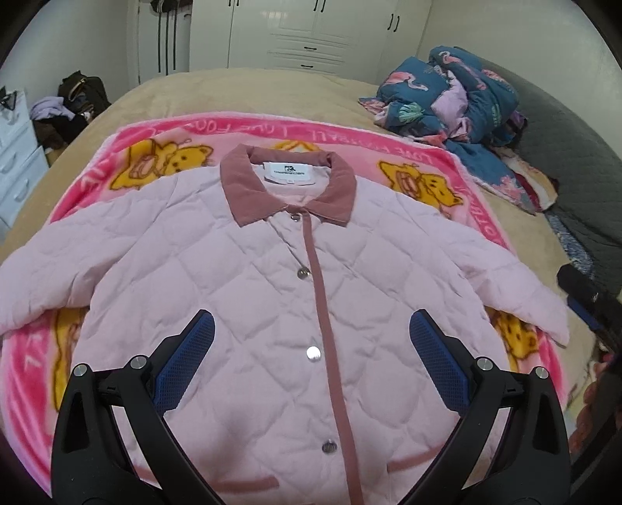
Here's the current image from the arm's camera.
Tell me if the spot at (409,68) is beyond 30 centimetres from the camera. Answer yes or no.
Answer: Yes
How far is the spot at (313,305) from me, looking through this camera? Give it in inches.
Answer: The depth is 10.2 inches.
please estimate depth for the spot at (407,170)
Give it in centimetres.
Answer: 54.1 centimetres.
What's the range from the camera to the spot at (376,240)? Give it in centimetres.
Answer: Around 33.5 centimetres.
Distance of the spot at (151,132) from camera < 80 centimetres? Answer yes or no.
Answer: Yes
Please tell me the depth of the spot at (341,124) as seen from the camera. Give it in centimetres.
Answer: Somewhere near 70.0 centimetres.
